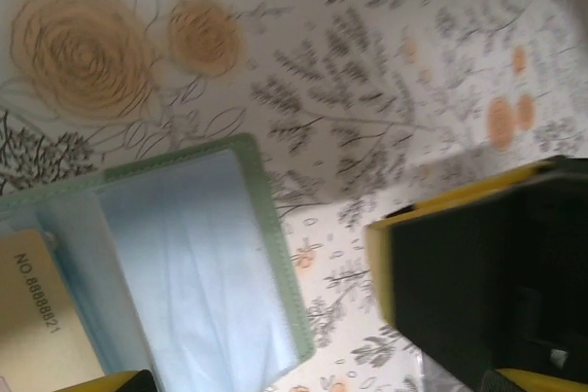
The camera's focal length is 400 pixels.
What is the fingertip distance to the tan card at 31,308 (centimeters)?
8.7
Distance, please: fingertips to the card holder at 201,292. I need it in centimeters.
7.1
